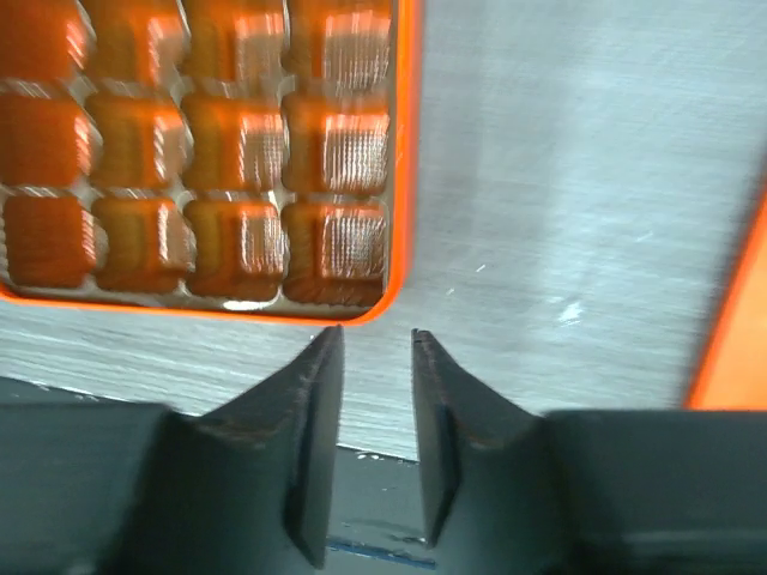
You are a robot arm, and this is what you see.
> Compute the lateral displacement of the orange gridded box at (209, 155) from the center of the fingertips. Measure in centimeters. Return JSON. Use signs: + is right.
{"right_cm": -9}
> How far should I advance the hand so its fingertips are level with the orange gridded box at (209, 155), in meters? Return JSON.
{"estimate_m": 0.12}
